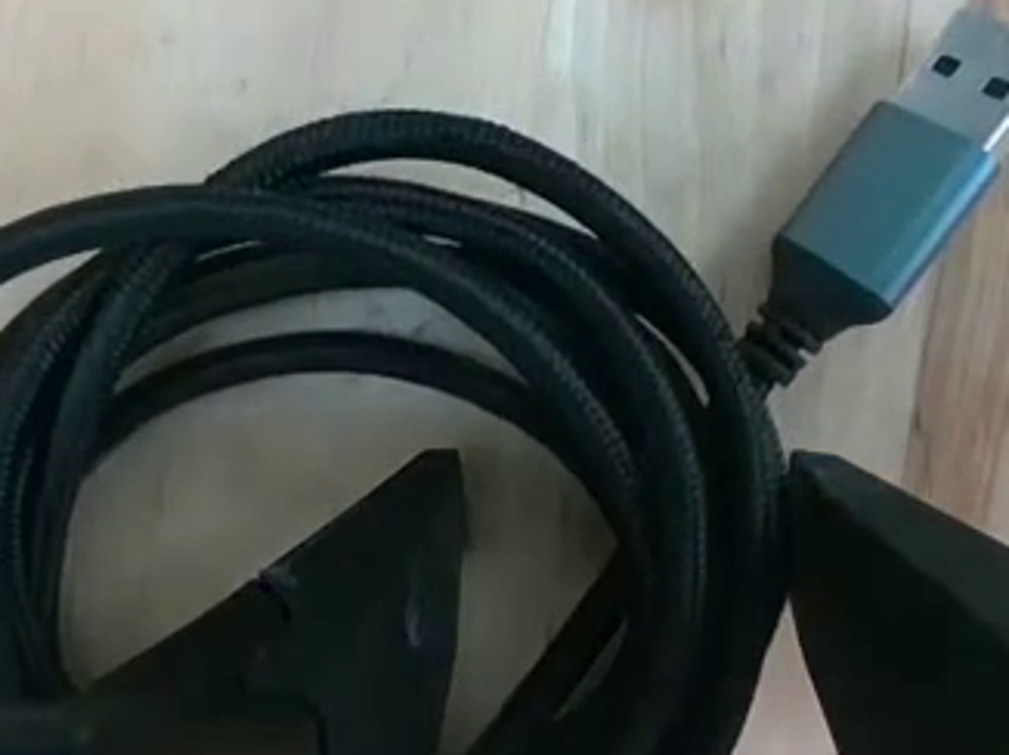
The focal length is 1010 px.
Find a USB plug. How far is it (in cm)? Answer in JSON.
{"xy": [911, 171], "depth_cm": 10.1}
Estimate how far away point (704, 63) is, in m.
0.108
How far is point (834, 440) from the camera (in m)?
0.109
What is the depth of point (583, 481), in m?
0.108
